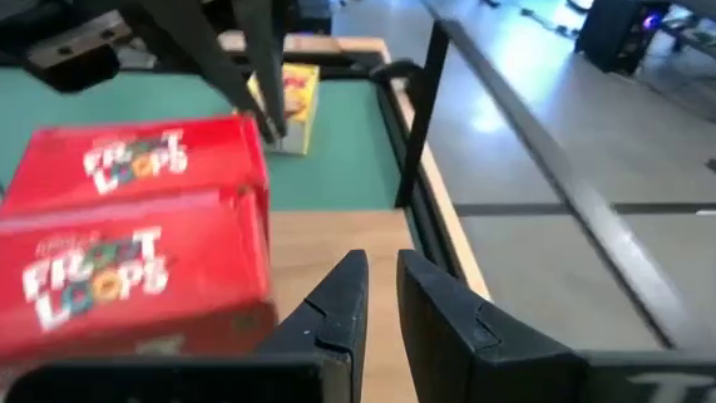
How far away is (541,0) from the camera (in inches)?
156.50

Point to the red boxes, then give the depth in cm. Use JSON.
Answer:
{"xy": [141, 230], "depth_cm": 10.2}

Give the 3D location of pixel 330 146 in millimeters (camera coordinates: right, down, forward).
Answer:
(-29, -58, 434)

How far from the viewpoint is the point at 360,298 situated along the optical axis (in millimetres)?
78

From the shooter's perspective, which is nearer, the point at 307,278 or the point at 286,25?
the point at 286,25

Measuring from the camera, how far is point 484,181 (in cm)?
180.1

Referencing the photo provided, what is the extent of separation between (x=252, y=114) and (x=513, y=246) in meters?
1.48

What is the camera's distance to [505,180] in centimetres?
181.5

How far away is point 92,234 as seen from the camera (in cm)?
10.0

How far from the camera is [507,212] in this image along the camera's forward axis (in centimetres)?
164.9

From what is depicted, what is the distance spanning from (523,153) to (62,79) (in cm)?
204.8

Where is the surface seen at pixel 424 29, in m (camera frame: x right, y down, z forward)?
(0.524, -1.358, 3.234)

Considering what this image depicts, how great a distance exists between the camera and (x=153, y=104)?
1.493 ft

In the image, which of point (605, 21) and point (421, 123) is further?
point (605, 21)

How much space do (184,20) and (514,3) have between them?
177.61 inches

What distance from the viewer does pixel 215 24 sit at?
196 mm

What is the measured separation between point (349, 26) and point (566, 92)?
64.08 inches

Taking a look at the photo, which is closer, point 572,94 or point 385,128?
point 385,128
